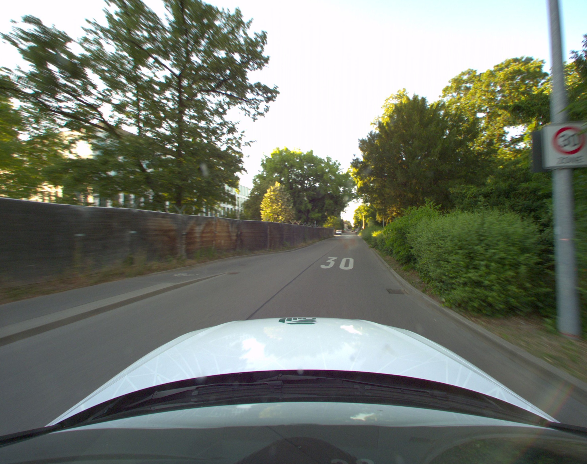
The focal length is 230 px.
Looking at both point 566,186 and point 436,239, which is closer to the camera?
point 566,186

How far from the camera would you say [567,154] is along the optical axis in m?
3.08

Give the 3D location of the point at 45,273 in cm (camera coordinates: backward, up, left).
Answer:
(-597, -106, 645)

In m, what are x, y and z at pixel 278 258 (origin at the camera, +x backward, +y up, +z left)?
(-13.11, -1.50, 0.89)

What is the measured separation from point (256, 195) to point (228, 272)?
839 inches

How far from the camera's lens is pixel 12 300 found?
16.7 ft

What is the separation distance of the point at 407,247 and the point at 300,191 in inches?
1640

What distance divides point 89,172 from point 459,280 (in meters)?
12.6

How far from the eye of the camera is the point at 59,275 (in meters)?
6.17

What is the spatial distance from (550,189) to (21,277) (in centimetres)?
1111

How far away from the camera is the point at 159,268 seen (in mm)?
9001

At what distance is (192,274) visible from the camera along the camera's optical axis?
8622mm

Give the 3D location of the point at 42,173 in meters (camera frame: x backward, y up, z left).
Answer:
(-7.01, 1.77, 7.69)

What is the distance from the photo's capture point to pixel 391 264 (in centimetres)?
980

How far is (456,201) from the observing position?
441 inches

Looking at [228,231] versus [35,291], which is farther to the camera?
[228,231]

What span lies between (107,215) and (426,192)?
16.3 metres

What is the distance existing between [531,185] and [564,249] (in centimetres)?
594

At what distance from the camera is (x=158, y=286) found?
633cm

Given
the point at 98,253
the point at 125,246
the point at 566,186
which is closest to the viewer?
the point at 566,186

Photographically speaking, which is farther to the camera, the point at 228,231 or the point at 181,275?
the point at 228,231

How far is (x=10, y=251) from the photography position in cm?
539

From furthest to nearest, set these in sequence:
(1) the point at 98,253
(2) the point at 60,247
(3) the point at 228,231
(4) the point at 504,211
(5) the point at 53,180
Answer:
(3) the point at 228,231 > (5) the point at 53,180 > (1) the point at 98,253 > (2) the point at 60,247 > (4) the point at 504,211
